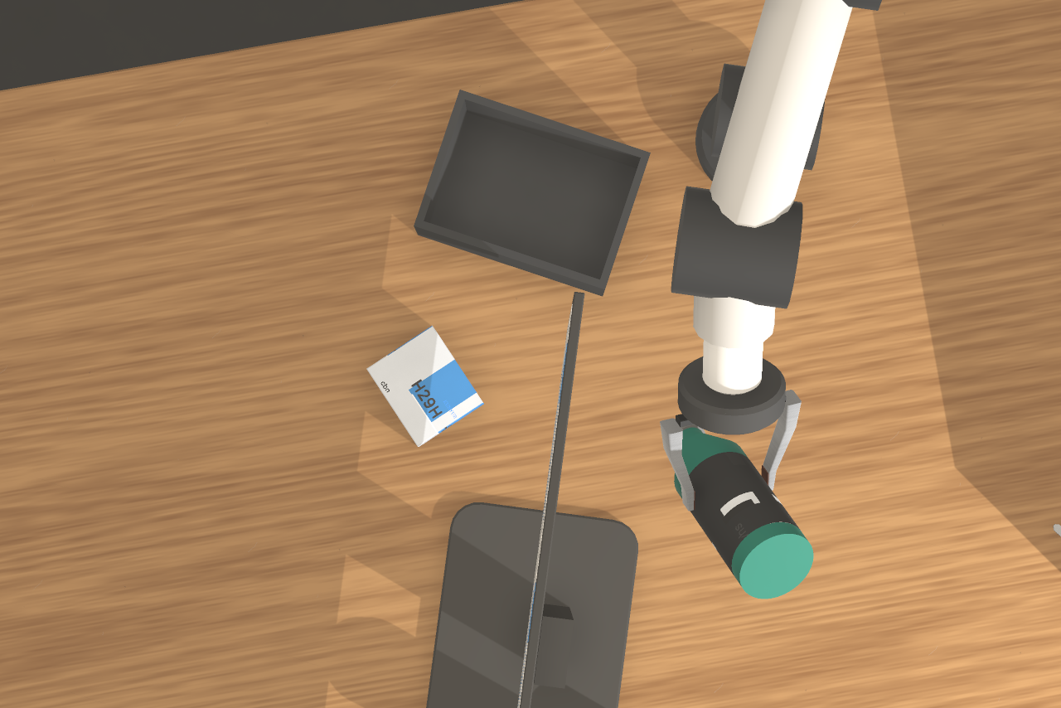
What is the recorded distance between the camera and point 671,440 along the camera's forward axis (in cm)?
218.4

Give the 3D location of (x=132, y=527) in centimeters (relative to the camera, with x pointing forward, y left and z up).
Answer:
(257.8, 35.8, -15.6)

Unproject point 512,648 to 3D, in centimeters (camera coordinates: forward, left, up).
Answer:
(256.2, 1.6, -26.3)

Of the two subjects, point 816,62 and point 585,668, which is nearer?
point 816,62

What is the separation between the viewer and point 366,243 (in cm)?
259.0

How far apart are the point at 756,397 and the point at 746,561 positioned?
0.124m

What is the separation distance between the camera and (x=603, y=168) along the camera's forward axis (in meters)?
2.590

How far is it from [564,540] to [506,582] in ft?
0.209

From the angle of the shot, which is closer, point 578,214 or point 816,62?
point 816,62

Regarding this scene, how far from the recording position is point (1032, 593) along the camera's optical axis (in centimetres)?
257.4

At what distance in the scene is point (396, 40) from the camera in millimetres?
2599

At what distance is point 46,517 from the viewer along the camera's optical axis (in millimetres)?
2578

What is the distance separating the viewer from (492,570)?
8.417 ft

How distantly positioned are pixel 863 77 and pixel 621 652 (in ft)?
1.847

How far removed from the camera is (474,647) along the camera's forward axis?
2.562m

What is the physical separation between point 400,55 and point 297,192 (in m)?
0.156
